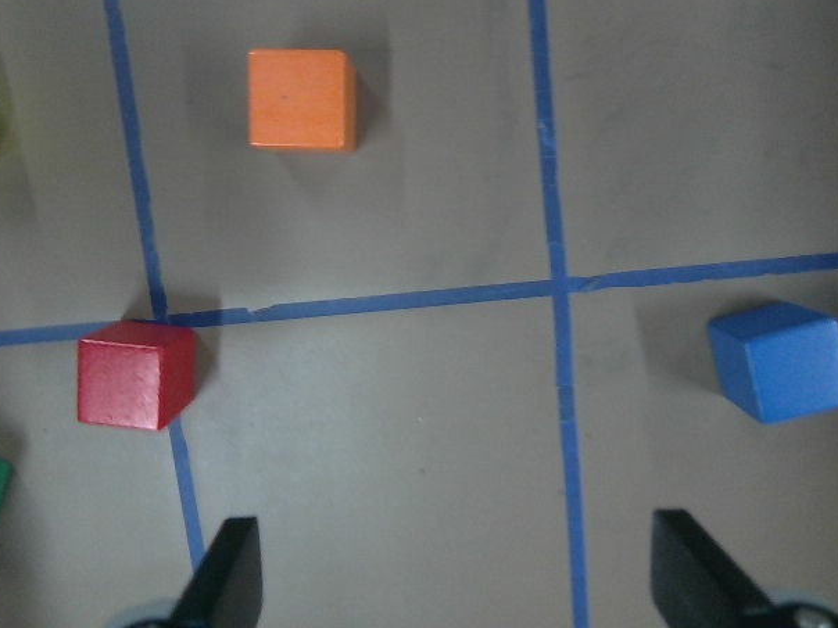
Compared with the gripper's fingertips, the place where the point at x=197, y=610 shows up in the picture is lower.
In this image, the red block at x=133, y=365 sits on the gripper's left.
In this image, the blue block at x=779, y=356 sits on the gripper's right.
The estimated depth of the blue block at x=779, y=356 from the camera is 0.340m.
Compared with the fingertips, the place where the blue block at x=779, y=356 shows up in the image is higher.
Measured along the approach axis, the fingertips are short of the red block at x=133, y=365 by 0.195m.
